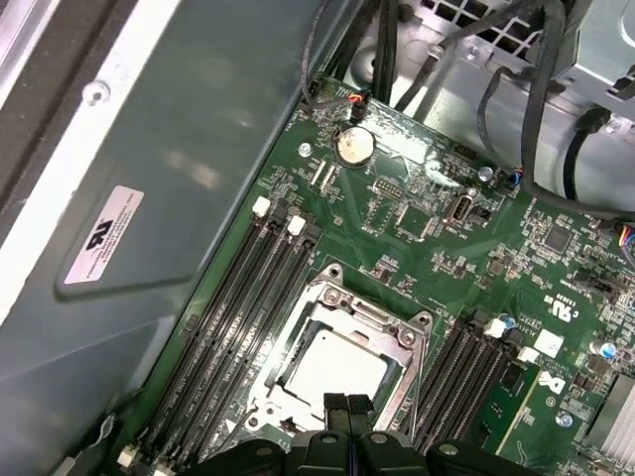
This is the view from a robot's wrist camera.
Q1. distance from pixel (588, 83) to pixel (578, 432) in centimetres?
A1. 18.2 cm

Q2. What's the distance to pixel (522, 91) from the camera position in centimetres?
A2. 23.1 cm

Q3. So how far away from us is pixel (390, 181) in this picture in centimetres?
A3. 21.8 cm

